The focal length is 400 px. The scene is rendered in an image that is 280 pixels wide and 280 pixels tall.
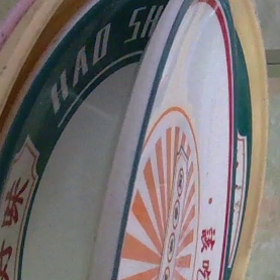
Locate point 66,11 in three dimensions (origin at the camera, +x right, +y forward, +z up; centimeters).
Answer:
(-1.7, 9.1, 2.9)

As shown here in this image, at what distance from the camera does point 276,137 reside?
341mm

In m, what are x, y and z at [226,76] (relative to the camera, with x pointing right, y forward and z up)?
(0.035, 0.175, 0.026)

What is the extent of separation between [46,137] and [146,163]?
1.39 inches

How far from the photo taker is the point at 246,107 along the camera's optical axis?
20.2cm

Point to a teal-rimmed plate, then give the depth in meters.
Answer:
(50, 161), 0.102 meters

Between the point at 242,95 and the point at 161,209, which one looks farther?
the point at 242,95

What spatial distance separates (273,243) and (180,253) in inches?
9.35

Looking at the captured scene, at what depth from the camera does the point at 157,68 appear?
0.07 m

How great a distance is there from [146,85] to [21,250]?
5.6cm

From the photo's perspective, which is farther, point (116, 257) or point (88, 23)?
point (88, 23)

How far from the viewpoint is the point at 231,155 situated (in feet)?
0.67

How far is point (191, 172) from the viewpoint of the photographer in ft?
0.55

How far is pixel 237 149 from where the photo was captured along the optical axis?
8.18 inches

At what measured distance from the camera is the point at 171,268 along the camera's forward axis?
0.16 meters

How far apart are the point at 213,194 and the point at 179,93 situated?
7.5 cm

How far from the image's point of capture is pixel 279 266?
1.328 feet

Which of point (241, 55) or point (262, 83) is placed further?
point (262, 83)
